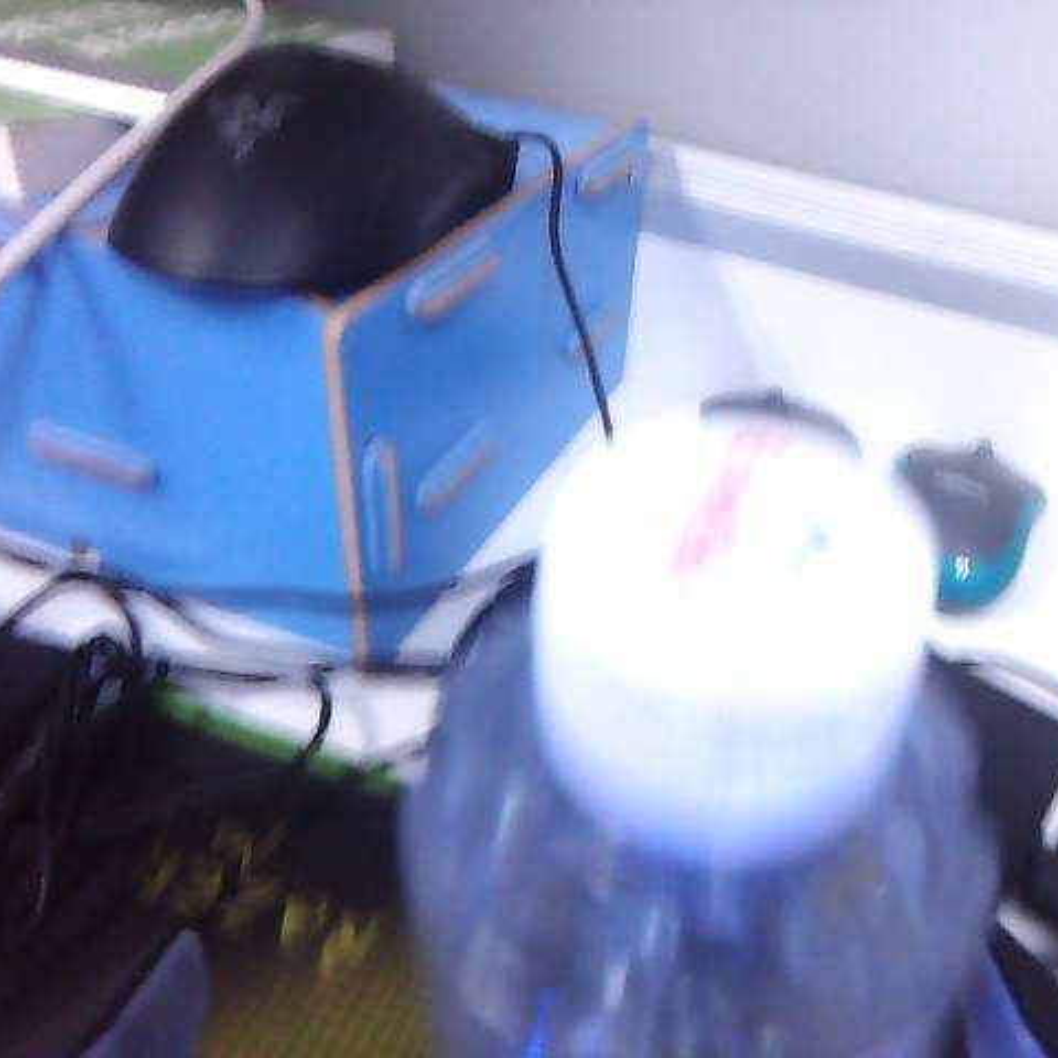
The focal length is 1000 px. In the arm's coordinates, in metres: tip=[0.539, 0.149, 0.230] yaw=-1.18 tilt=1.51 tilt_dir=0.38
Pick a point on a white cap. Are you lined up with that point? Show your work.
White cap: at (732, 620)
Going straight down, the gripper lands at: (580, 916)
Gap right in the picture ≈ 0.009 m
Gap up in the picture ≈ 0.000 m
Picture right, in the arm's axes = (cos(yaw), sin(yaw)) = (cos(-1.18), sin(-1.18)) = (0.381, -0.925)
Picture up, in the arm's axes = (-sin(yaw), cos(yaw)) = (0.925, 0.381)
Move = gap right * picture right + gap up * picture up = 0.009 * (0.381, -0.925) + 0.000 * (0.925, 0.381) = (0.003, -0.008) m
New position = tip + move = (0.539, 0.149) + (0.003, -0.008) = (0.542, 0.141) m
Length of the move = sqrt(0.003^2 + (-0.008)^2) = 0.009 m
Lined up (within 0.02 m)? 0.009 < 0.02, so yes
